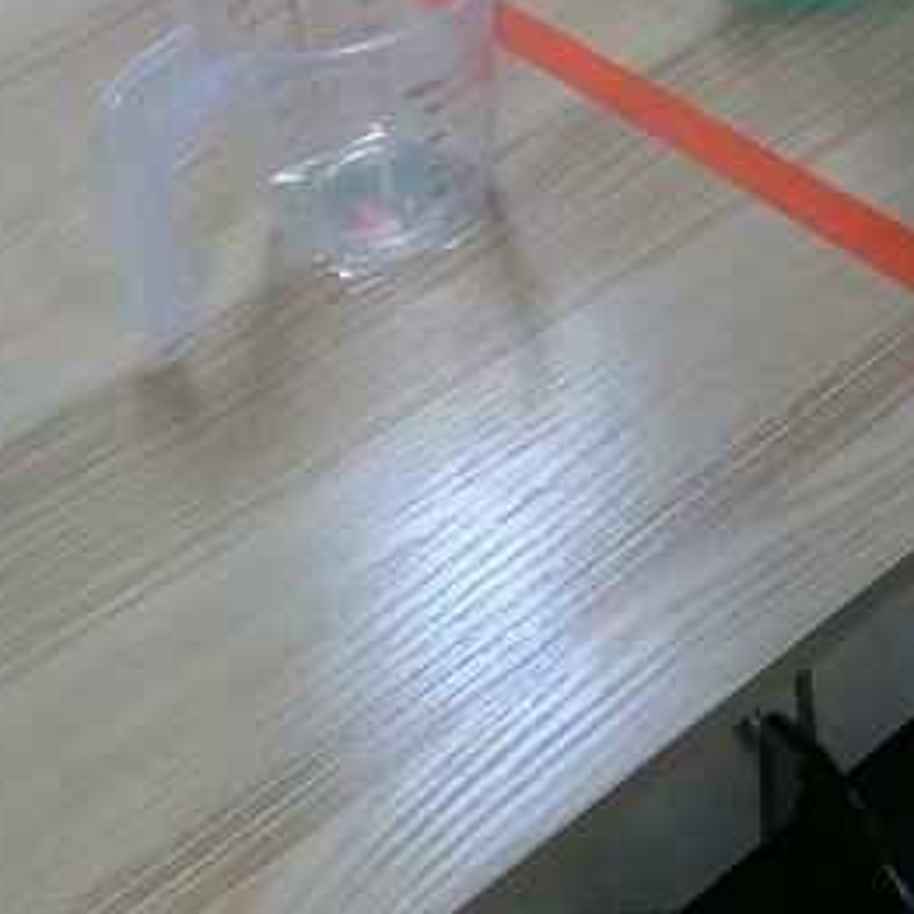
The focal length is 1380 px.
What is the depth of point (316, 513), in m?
0.373
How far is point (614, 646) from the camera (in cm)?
33.3
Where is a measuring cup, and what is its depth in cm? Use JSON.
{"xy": [344, 78], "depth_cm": 37.1}
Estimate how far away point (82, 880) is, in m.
0.314
